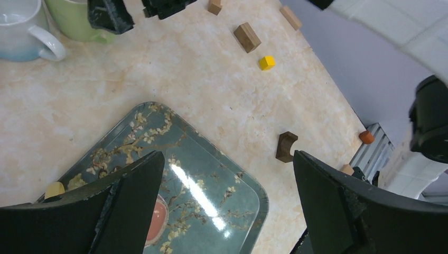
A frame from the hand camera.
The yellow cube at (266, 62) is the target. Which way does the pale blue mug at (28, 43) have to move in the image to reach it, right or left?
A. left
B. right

B. right

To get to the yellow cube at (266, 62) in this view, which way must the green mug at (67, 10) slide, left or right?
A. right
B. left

A. right

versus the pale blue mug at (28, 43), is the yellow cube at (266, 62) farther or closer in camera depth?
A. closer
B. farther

B. farther

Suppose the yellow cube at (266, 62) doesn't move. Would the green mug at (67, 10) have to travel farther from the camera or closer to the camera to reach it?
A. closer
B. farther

B. farther

